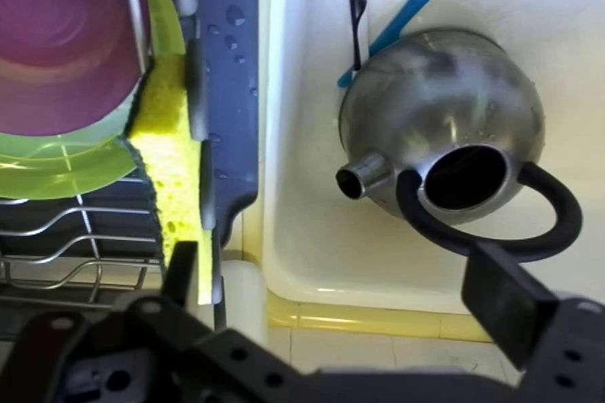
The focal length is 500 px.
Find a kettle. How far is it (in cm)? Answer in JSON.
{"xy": [441, 129], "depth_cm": 44.2}
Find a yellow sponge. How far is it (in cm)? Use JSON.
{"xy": [166, 151], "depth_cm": 20.6}
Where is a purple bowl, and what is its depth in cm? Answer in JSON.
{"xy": [7, 36], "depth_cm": 27.5}
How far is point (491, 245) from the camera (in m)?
0.152
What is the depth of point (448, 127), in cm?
44.1
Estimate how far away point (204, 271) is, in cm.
27.1
